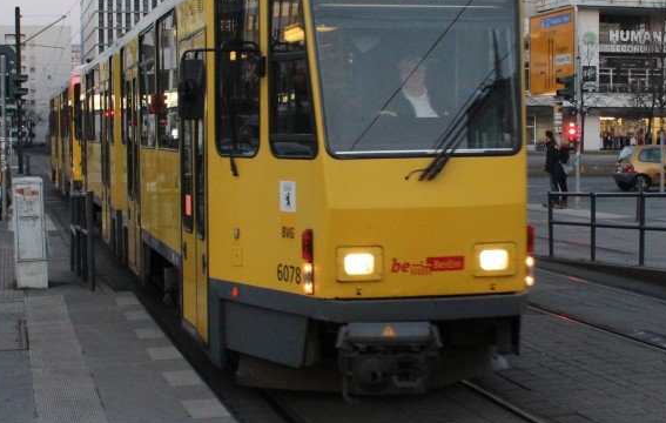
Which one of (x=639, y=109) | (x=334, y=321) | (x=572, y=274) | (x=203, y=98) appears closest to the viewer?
(x=334, y=321)

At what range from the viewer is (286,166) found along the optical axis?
7215mm

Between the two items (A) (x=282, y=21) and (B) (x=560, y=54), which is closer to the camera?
(A) (x=282, y=21)

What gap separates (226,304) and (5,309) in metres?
5.13

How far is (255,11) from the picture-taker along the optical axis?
7542mm

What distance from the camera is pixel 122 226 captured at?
15.2 m

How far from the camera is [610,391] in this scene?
8.42 metres

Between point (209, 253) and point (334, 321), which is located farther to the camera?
point (209, 253)

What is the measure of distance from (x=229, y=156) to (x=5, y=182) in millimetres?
17263

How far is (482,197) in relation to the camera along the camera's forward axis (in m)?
7.15

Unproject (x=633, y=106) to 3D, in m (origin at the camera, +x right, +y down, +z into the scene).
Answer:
(15.93, -5.57, 60.76)

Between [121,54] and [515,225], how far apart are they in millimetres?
8637

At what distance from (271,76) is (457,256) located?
1.64 m

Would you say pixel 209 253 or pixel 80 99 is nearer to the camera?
pixel 209 253

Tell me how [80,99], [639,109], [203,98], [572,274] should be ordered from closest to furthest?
[203,98]
[572,274]
[80,99]
[639,109]

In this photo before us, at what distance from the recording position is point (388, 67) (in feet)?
23.3

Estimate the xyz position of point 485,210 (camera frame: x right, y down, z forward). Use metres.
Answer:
(0.95, -0.01, 7.16)

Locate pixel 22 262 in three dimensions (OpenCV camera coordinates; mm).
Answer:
(-3716, 607, 13871)

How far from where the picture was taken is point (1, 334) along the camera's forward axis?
10741 millimetres

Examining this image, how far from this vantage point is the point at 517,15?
738cm

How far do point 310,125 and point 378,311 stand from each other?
1.20m

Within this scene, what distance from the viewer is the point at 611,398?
8205 millimetres

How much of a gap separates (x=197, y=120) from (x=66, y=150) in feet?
73.4
